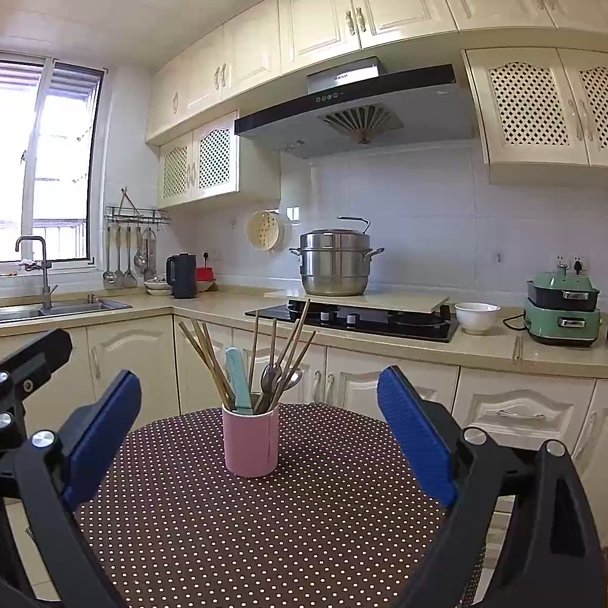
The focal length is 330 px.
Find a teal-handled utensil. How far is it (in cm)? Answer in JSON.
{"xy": [241, 394], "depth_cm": 43.5}
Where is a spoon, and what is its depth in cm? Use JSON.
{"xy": [109, 278], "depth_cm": 180.9}
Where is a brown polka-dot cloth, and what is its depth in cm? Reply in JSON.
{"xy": [311, 548], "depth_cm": 28.1}
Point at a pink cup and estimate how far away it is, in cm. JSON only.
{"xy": [250, 437], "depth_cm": 41.4}
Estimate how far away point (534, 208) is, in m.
0.90
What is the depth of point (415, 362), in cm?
78.4
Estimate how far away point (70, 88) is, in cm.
155.5
